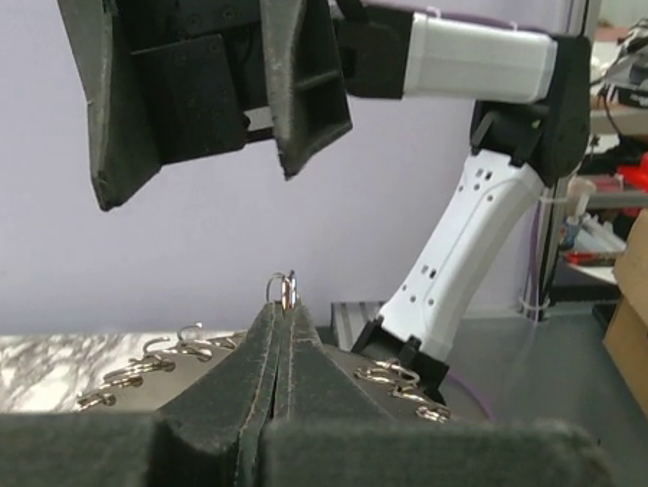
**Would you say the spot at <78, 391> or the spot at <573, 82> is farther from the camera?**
the spot at <78, 391>

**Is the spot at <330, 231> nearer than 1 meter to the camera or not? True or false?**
true

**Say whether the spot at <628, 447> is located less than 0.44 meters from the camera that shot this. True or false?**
false

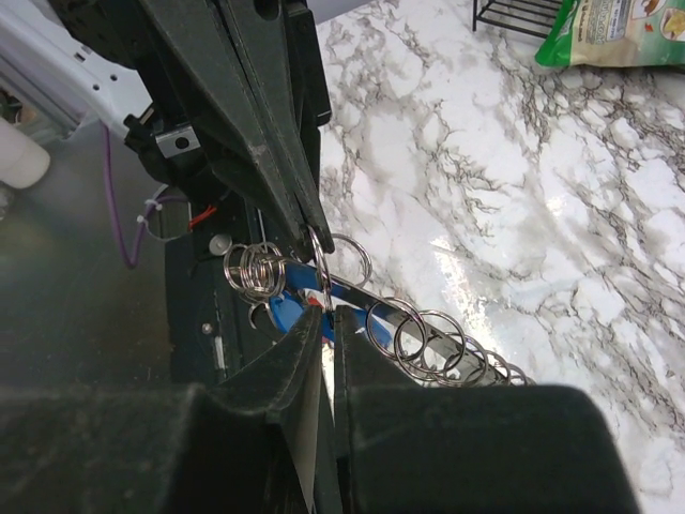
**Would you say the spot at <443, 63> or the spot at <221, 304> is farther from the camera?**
the spot at <443, 63>

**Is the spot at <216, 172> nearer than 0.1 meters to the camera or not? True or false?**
false

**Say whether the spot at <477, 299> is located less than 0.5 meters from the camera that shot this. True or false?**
true

